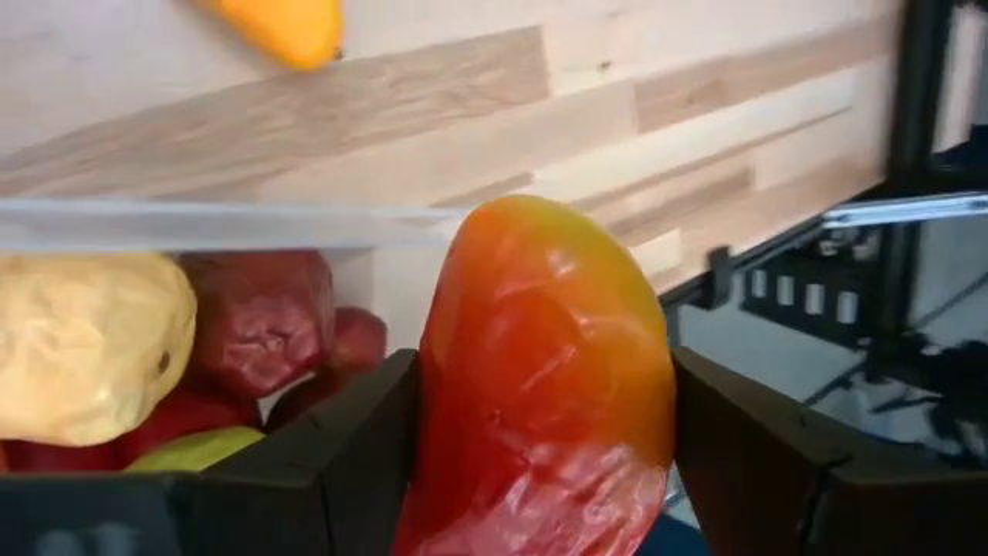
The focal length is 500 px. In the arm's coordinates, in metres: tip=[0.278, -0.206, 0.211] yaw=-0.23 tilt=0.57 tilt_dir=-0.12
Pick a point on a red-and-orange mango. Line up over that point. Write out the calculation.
Red-and-orange mango: at (541, 379)
Going straight down, the gripper lands at: (544, 370)
Offset right in the image ~ -0.012 m
Offset up in the image ~ 0.007 m
Image right, in the arm's axes = (cos(yaw), sin(yaw)) = (cos(-0.23), sin(-0.23)) = (0.974, -0.228)
Image up, in the arm's axes = (-sin(yaw), cos(yaw)) = (0.228, 0.974)
Move = offset right * image right + offset up * image up = -0.012 * (0.974, -0.228) + 0.007 * (0.228, 0.974) = (-0.010, 0.010) m
New position = tip + move = (0.278, -0.206) + (-0.010, 0.010) = (0.268, -0.196) m
Distance to move = sqrt((-0.010)**2 + 0.010**2) = 0.014 m
Lined up before moving (within 0.02 m)? 0.014 < 0.02, so yes
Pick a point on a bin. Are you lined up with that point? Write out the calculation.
Bin: at (233, 226)
Going straight down, the gripper lands at: (544, 370)
Offset right in the image ~ -0.040 m
Offset up in the image ~ 0.002 m
Image right, in the arm's axes = (cos(yaw), sin(yaw)) = (cos(-0.23), sin(-0.23)) = (0.974, -0.228)
Image up, in the arm's axes = (-sin(yaw), cos(yaw)) = (0.228, 0.974)
Move = offset right * image right + offset up * image up = -0.040 * (0.974, -0.228) + 0.002 * (0.228, 0.974) = (-0.039, 0.011) m
New position = tip + move = (0.278, -0.206) + (-0.039, 0.011) = (0.239, -0.195) m
Distance to move = sqrt((-0.039)**2 + 0.011**2) = 0.041 m
Lined up (within 0.02 m)? 0.041 >= 0.02, so no
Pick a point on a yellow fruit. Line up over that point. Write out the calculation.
Yellow fruit: at (85, 343)
Going straight down, the gripper lands at: (544, 370)
Offset right in the image ~ -0.092 m
Offset up in the image ~ -0.009 m, ignoring height (the point only appears above the landing spot because of the viewpoint)
Image right, in the arm's axes = (cos(yaw), sin(yaw)) = (cos(-0.23), sin(-0.23)) = (0.974, -0.228)
Image up, in the arm's axes = (-sin(yaw), cos(yaw)) = (0.228, 0.974)
Move = offset right * image right + offset up * image up = -0.092 * (0.974, -0.228) + (-0.009) * (0.228, 0.974) = (-0.092, 0.012) m
New position = tip + move = (0.278, -0.206) + (-0.092, 0.012) = (0.186, -0.194) m
Distance to move = sqrt((-0.092)**2 + 0.012**2) = 0.093 m
Lined up before moving (within 0.02 m)? 0.093 >= 0.02, so no
